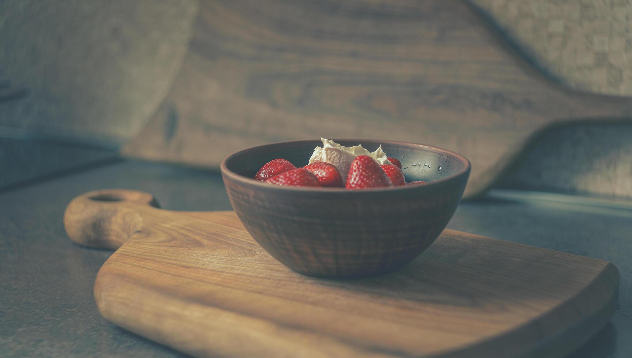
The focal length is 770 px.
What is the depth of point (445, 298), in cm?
42.5
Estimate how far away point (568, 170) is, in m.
0.709
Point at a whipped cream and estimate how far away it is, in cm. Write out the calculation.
Position in the image: (344, 155)
Edges: (311, 153), (386, 157)
Apparent span = sqrt((386 - 311)^2 + (157 - 153)^2) = 75 px
Real span ≈ 4.7 cm
Depth = focal length * real span / apparent span = 770 * 4.7 / 75 = 48.3 cm
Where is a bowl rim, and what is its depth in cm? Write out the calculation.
Position in the image: (331, 189)
Edges: (221, 170), (469, 166)
Apparent span = sqrt((469 - 221)^2 + (170 - 166)^2) = 248 px
Real span ≈ 13.8 cm
Depth = focal length * real span / apparent span = 770 * 13.8 / 248 = 42.8 cm
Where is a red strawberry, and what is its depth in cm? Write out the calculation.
Position in the image: (294, 178)
Edges: (265, 180), (317, 179)
Apparent span = sqrt((317 - 265)^2 + (180 - 179)^2) = 52 px
Real span ≈ 3.0 cm
Depth = focal length * real span / apparent span = 770 * 3.0 / 52 = 44.4 cm
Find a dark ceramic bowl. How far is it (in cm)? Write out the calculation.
Position in the image: (346, 213)
Edges: (236, 211), (456, 205)
Apparent span = sqrt((456 - 236)^2 + (211 - 205)^2) = 220 px
Real span ≈ 12.0 cm
Depth = focal length * real span / apparent span = 770 * 12.0 / 220 = 42.0 cm
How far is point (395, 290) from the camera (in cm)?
43.3
